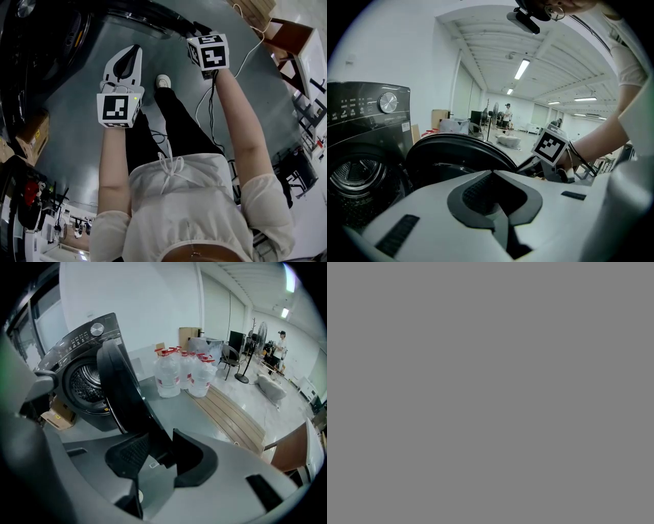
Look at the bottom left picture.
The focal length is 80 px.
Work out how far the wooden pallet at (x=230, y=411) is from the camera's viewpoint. It's about 78.7 cm away.
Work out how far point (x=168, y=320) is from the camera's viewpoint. It's about 103.8 cm away.
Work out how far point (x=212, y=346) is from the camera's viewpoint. It's about 109.1 cm away.
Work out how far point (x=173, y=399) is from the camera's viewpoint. It's about 90.7 cm away.
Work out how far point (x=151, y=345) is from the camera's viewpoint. It's about 104.8 cm away.
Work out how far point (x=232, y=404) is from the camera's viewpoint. It's about 87.4 cm away.
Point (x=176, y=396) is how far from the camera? I'd say 93.1 cm.
